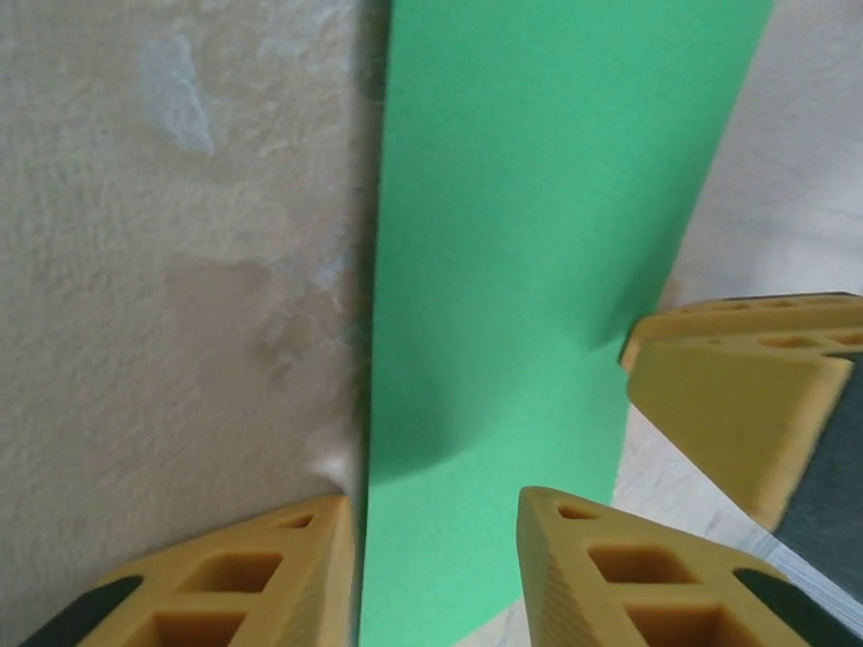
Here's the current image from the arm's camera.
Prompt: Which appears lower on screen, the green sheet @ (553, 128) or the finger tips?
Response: The finger tips

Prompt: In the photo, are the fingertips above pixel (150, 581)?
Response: Yes

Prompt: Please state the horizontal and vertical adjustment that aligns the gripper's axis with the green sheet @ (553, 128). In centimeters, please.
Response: Right 2.1 centimetres; up 6.2 centimetres

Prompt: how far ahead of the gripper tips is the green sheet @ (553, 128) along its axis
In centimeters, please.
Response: About 2.6 centimetres

